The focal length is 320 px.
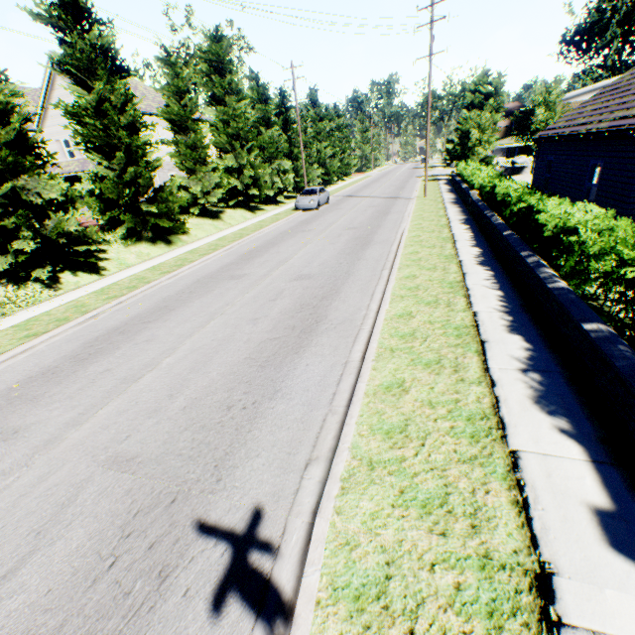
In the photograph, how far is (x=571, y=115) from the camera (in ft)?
47.6

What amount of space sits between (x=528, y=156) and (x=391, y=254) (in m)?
47.7

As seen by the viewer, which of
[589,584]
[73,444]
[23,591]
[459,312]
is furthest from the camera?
[459,312]

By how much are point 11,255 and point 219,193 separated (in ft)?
41.1

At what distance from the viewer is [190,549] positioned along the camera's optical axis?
341 centimetres

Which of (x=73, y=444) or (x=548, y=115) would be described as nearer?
(x=73, y=444)

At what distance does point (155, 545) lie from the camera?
3486 mm

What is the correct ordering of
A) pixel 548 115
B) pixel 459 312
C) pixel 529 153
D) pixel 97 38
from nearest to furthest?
1. pixel 459 312
2. pixel 97 38
3. pixel 548 115
4. pixel 529 153

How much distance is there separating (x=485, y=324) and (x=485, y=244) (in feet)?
21.7

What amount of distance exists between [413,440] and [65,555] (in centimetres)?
423

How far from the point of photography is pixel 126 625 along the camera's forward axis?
9.41 ft

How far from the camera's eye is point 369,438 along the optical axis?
4.36 metres

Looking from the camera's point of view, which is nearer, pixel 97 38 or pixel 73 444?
pixel 73 444

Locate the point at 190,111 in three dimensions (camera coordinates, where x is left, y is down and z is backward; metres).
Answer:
(7.88, -12.82, -19.77)

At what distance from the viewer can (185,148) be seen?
19828 millimetres

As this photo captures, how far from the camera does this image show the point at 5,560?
350 cm

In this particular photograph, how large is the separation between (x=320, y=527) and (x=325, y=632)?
2.75 ft

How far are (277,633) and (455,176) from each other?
35.9m

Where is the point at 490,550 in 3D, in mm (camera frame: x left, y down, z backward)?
(-1639, 2203, -3006)

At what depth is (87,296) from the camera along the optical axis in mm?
11562

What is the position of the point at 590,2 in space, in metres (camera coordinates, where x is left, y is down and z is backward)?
(-46.19, -53.24, -53.66)

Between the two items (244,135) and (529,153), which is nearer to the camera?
(244,135)

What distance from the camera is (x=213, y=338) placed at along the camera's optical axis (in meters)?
7.70
